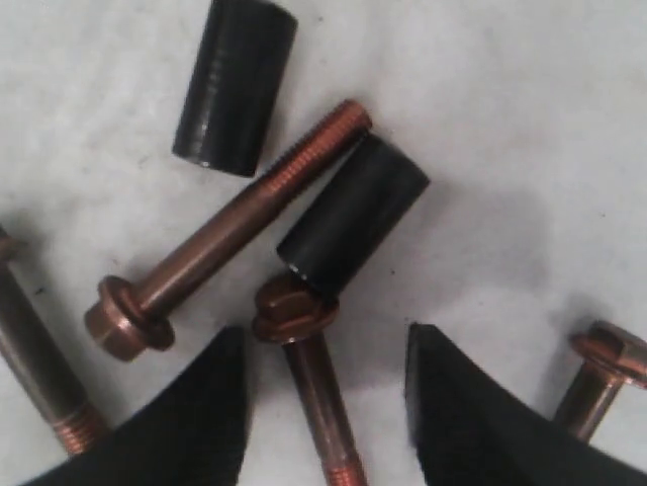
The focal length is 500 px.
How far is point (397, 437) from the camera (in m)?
0.137
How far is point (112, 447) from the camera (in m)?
0.070
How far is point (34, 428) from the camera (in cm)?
12.1
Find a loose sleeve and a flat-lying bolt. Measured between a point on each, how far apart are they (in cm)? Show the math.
Loose sleeve: at (355, 218), depth: about 10.7 cm
Flat-lying bolt: at (319, 396), depth: about 12.1 cm
Offset across the image: about 4.4 cm
Depth offset = 12.1 - 10.7 = 1.4 cm
Distance = sqrt(offset across the image^2 + depth offset^2) = sqrt(4.4^2 + 1.4^2) = 4.6 cm
